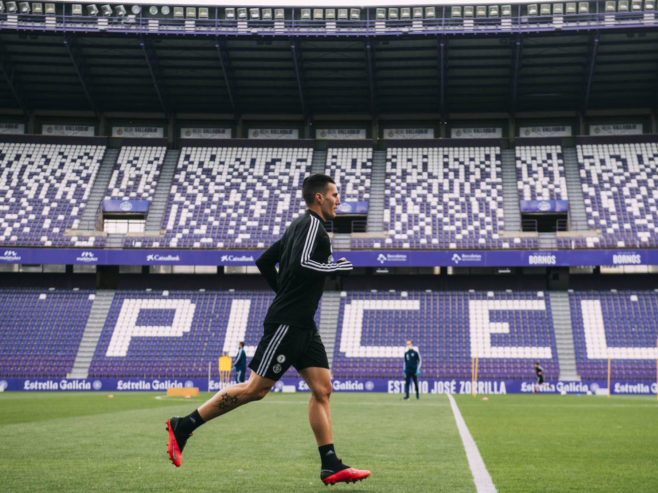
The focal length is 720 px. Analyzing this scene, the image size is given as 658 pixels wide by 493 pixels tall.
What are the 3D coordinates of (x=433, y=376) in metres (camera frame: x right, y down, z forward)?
(4.95, 6.17, 34.14)

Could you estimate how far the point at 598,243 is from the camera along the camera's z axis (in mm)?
37701

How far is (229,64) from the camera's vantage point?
40.2 meters

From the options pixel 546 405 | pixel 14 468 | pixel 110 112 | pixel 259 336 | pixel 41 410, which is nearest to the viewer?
pixel 14 468

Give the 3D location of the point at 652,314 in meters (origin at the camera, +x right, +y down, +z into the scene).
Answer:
(16.17, 3.38, 35.98)

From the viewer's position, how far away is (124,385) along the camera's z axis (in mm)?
34075

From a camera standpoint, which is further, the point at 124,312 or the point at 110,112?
the point at 110,112

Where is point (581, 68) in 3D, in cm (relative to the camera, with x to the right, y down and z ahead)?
(1374, -971, 3918)

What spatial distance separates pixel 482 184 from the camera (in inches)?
1649

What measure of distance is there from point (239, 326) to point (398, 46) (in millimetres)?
17220

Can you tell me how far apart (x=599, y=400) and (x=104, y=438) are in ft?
67.5

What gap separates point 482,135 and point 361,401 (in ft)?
81.6

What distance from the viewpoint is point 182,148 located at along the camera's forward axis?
45.2 m

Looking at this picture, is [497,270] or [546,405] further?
[497,270]

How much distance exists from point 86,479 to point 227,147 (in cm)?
3935

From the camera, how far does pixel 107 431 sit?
12.1 meters

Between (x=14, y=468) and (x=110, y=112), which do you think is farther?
(x=110, y=112)

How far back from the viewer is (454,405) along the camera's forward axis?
2150 cm

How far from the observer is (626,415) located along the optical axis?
17.5 m

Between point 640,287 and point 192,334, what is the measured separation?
23.6 metres

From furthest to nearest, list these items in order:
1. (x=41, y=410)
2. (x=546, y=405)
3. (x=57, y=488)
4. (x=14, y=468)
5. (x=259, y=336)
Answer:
(x=259, y=336) > (x=546, y=405) > (x=41, y=410) > (x=14, y=468) > (x=57, y=488)

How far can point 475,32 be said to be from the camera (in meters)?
37.0

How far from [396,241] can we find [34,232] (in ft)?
64.5
